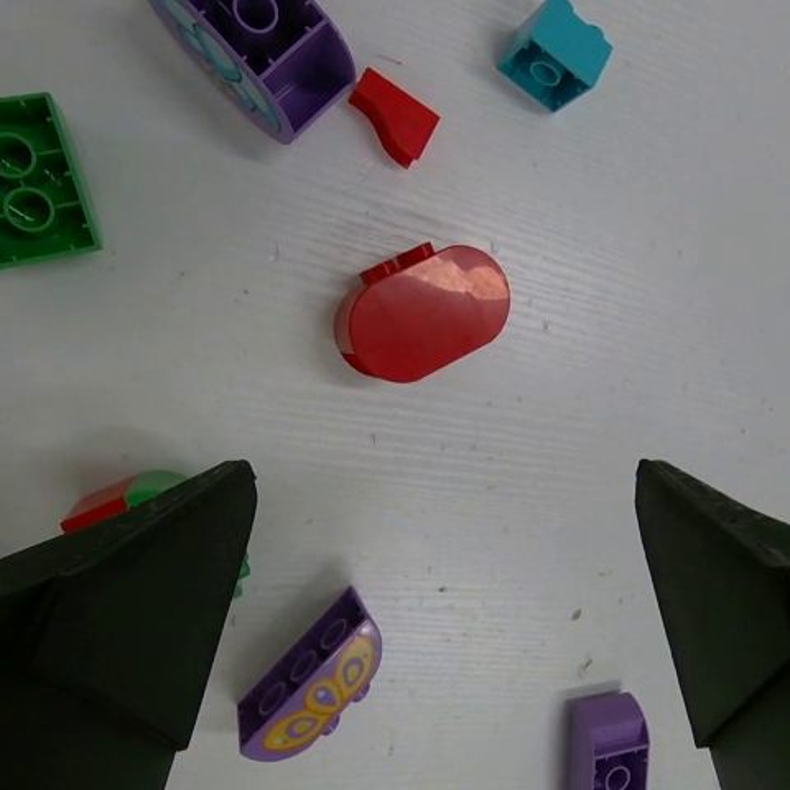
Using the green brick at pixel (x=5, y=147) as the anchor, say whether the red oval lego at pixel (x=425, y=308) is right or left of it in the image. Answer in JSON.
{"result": "right"}

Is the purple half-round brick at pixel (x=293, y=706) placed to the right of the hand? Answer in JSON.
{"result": false}

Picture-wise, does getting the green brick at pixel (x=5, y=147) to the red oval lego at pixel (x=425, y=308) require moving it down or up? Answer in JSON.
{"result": "down"}

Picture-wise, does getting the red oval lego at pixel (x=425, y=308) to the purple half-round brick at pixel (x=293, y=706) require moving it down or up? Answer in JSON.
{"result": "down"}

